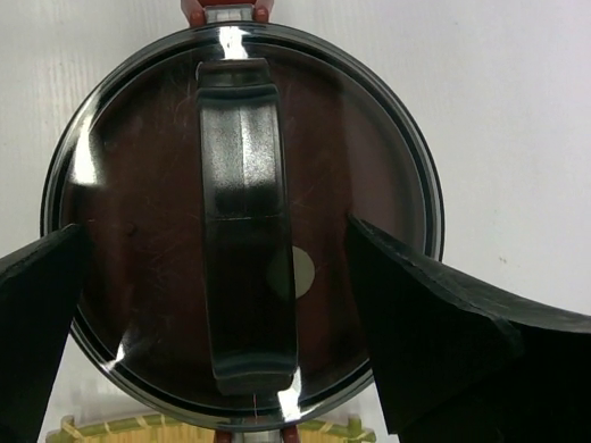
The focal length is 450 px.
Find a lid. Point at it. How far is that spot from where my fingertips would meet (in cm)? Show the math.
Where the fingertips would meet: at (216, 232), depth ≈ 14.9 cm
Lid: at (213, 167), depth ≈ 11.4 cm
Forward = object depth - fingertip depth = 11.4 - 14.9 = -3.5 cm
Right of the fingertips ≈ 0.0 cm
Down from the fingertips ≈ -2.1 cm
Total distance = √(forward² + right² + down²) = √((-3.5)² + 0.0² + (-2.1)²) = 4.1 cm
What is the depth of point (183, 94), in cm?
16.3
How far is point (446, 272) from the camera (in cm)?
9.9
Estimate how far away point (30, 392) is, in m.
0.106
